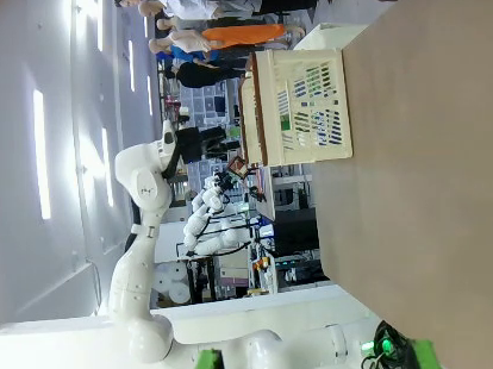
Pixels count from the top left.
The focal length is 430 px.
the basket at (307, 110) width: 0.18 m.
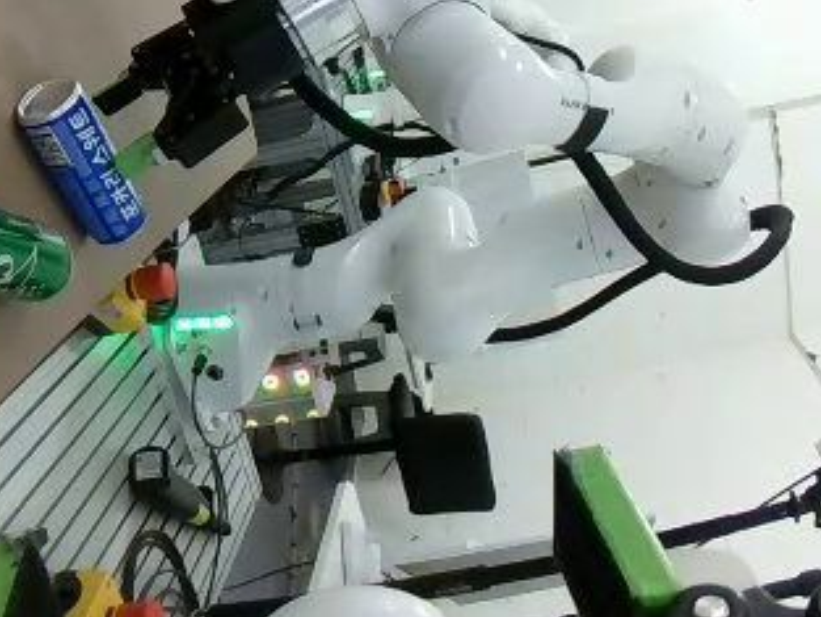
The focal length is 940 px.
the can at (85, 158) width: 0.06 m.
